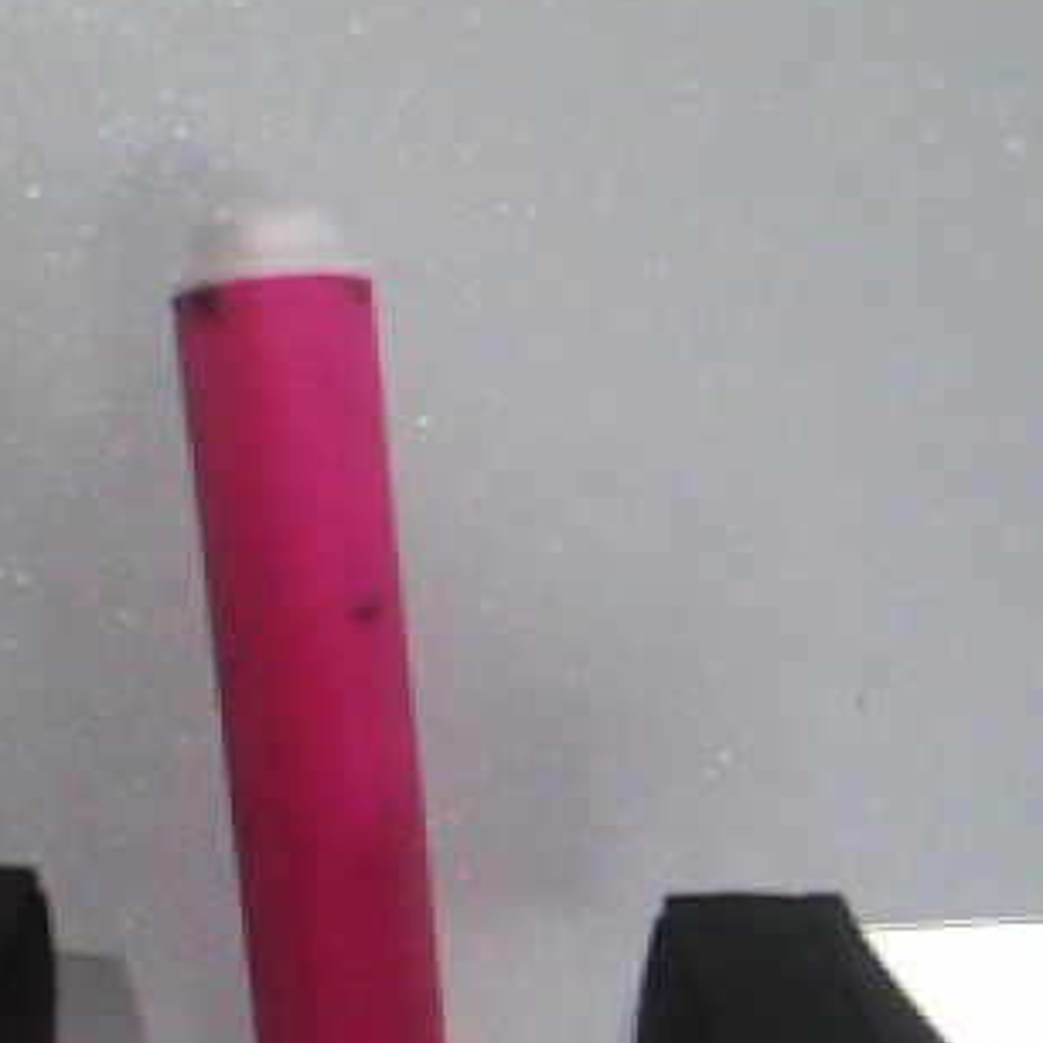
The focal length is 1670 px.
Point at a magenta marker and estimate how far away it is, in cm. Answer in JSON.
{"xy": [277, 322], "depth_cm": 12.3}
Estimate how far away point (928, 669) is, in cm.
14.5
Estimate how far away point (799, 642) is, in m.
0.144
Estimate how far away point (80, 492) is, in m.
0.138
